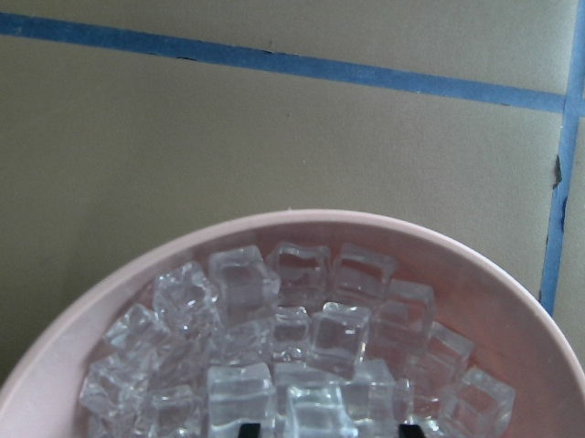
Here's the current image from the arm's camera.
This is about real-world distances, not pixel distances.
The point at x=90, y=238 lies at a distance from the point at x=418, y=82 of about 18.7 centimeters.
Between the point at x=290, y=300 and the point at x=47, y=46, the one closer to the camera is the point at x=290, y=300.
The estimated depth of the point at x=90, y=238 from the camera is 20.9 centimeters.
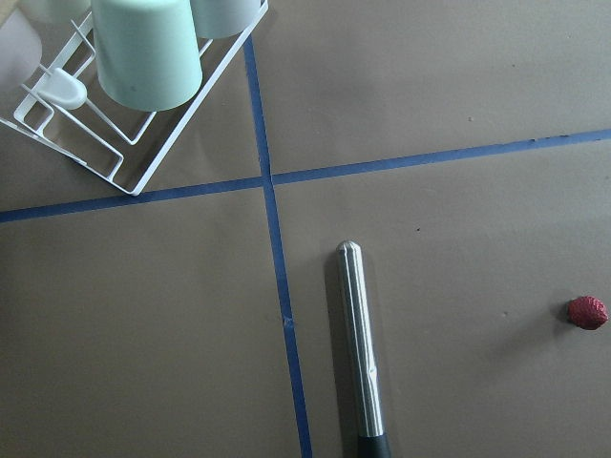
The point at x=261, y=263 lies at a distance from the point at x=227, y=67 of about 19.0 centimeters.
The estimated depth of the point at x=227, y=67 from the camera is 42.3 centimeters.
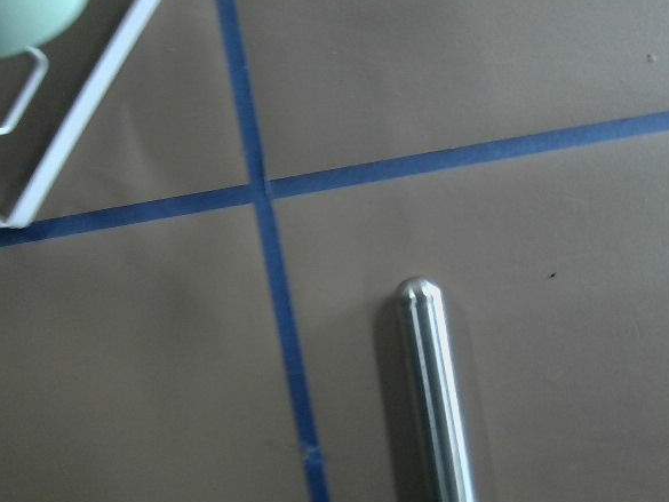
The point at x=165, y=89 lies at a distance from the point at x=238, y=463 of about 19.1 centimeters.
The estimated depth of the point at x=238, y=463 from the camera is 26.5 centimeters.
